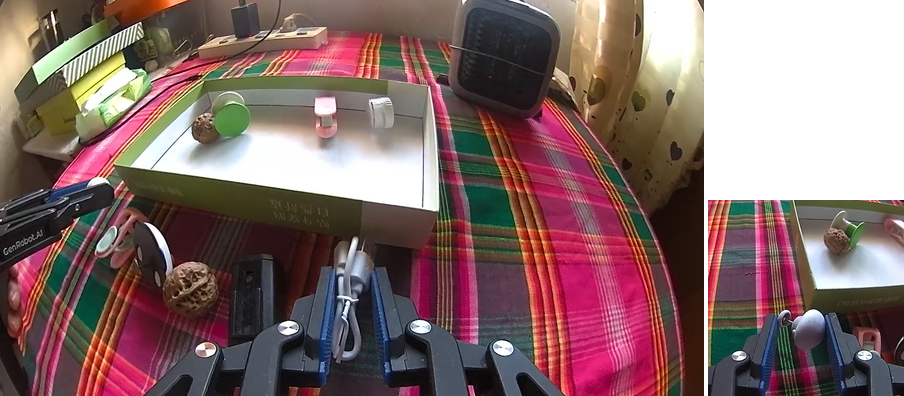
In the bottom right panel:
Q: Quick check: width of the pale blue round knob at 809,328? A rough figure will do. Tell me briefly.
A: Something like 2cm.
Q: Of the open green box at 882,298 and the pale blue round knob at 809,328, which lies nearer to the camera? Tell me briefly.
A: The pale blue round knob, it seems.
